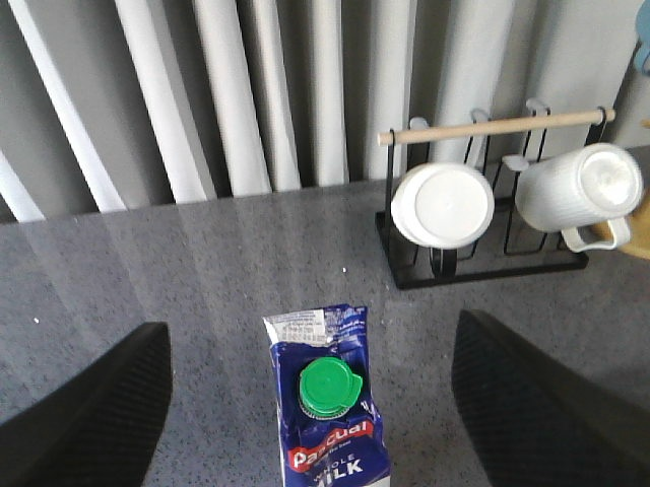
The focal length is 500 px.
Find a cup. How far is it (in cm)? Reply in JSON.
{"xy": [585, 187], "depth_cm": 48.5}
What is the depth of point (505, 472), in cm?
8.9
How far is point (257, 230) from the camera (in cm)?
68.2
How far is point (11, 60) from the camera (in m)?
0.601
